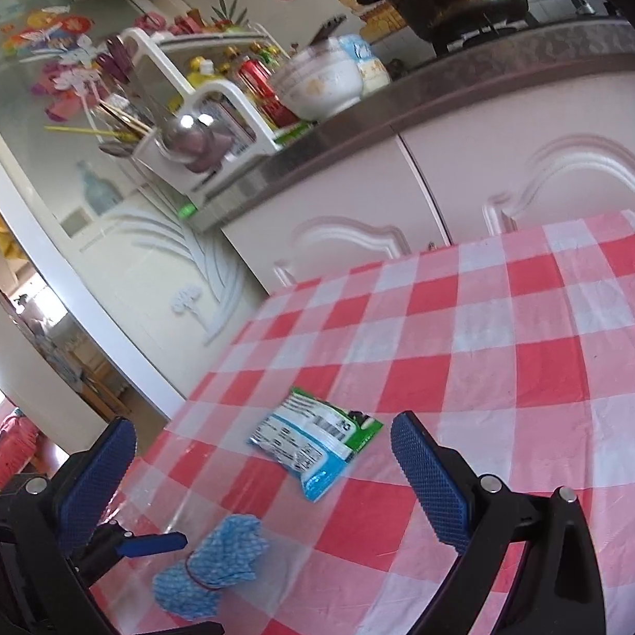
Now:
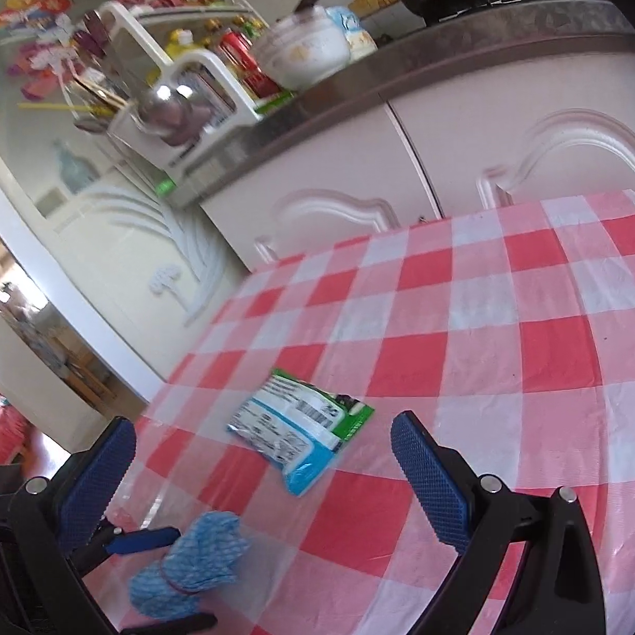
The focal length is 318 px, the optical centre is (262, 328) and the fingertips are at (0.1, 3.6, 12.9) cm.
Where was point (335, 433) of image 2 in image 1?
[348, 445]
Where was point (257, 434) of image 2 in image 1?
[277, 446]
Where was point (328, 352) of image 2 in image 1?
[343, 373]
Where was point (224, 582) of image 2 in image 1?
[244, 579]
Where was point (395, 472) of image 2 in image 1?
[400, 478]
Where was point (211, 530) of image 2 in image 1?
[235, 530]
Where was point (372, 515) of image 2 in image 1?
[380, 517]
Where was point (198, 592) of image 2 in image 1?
[219, 588]
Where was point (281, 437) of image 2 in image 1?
[299, 448]
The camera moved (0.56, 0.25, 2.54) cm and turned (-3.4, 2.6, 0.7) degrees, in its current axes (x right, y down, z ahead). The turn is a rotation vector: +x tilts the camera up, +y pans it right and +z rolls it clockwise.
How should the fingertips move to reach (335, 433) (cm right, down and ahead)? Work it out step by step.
Match in image 1: (348, 445)
Lens distortion: too large to triangulate
Depth ≈ 19.5 cm
Right of the camera ≈ 4.8 cm
Down from the camera ≈ 6.8 cm
Offset = (right, down, depth) - fingertips = (4.8, 6.8, 19.5) - (0.1, 3.6, 12.9) = (4.7, 3.2, 6.6) cm
Between the fingers? no
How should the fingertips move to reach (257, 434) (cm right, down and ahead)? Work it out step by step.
Match in image 1: (277, 446)
Lens distortion: small
With the camera's turn undone = (277, 446) rotated by (3.4, -2.6, -0.7) degrees = (264, 425)
Shift in y = 425 - 434 = -9 px, too small to triangulate
Depth ≈ 22.5 cm
Right of the camera ≈ -0.4 cm
Down from the camera ≈ 7.9 cm
Offset = (right, down, depth) - fingertips = (-0.4, 7.9, 22.5) - (0.1, 3.6, 12.9) = (-0.5, 4.3, 9.6) cm
Between the fingers? no
